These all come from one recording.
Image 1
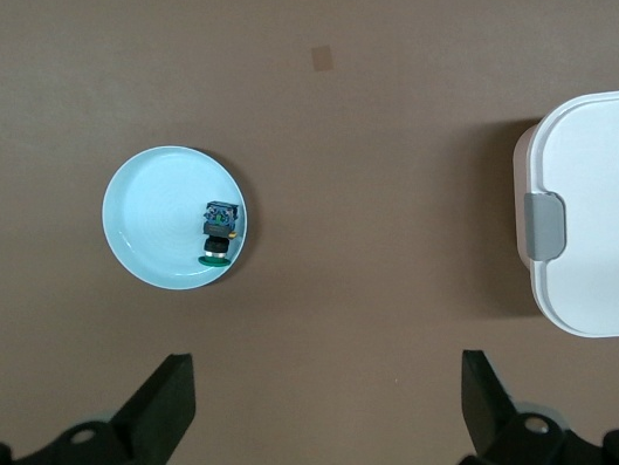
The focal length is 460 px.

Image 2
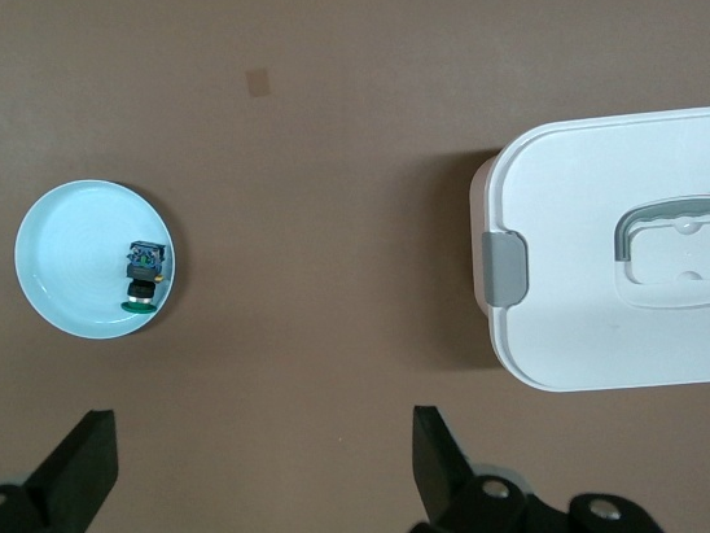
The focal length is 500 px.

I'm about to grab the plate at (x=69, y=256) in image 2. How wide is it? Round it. 19 cm
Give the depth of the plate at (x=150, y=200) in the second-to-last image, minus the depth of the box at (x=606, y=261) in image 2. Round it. 16 cm
